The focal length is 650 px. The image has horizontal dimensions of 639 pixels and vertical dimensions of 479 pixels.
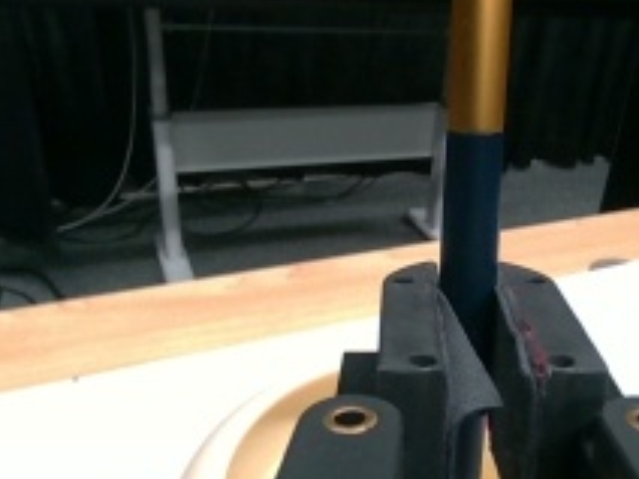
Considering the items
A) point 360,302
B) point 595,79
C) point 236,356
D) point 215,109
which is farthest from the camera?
point 595,79

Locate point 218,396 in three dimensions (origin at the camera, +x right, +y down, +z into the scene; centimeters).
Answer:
(-4.4, 6.9, 29.0)

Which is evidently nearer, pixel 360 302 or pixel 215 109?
pixel 360 302

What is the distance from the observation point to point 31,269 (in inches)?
68.24

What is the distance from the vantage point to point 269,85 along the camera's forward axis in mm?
1664

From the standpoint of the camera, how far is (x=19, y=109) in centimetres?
137.4

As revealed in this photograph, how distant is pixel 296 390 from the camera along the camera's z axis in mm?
147

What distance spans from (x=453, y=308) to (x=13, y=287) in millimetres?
1727

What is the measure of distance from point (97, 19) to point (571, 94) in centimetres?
154.5

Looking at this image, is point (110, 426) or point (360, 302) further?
point (360, 302)

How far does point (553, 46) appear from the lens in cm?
214.4

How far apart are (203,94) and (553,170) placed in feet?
4.784

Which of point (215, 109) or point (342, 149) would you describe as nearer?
point (215, 109)

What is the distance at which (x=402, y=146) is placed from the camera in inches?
70.65

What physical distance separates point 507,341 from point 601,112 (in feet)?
8.427

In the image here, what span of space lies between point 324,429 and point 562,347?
0.033 metres

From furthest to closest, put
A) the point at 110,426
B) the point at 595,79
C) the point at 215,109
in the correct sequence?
1. the point at 595,79
2. the point at 215,109
3. the point at 110,426

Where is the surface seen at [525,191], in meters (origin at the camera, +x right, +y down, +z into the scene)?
(0.738, -0.172, 2.278)

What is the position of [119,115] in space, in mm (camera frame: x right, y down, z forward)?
(-501, -310, 1755)

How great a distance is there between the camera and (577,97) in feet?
7.510

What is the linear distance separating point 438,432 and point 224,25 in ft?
5.186

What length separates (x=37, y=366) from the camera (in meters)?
0.329

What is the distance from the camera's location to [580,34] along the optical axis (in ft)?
7.137
